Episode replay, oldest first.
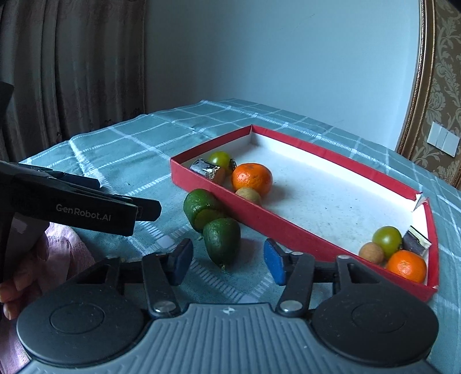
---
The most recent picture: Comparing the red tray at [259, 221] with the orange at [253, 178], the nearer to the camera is the red tray.
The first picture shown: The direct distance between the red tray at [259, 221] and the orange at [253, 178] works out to 0.052 m.
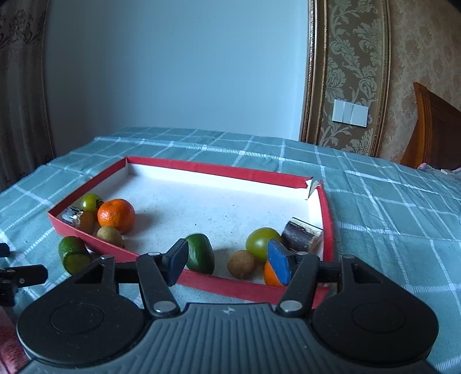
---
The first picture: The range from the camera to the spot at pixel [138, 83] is 0.960 m.
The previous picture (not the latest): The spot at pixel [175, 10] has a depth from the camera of 0.734 m.
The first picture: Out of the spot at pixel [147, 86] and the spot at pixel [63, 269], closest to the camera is the spot at pixel [63, 269].
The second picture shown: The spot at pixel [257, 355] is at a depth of 0.039 m.
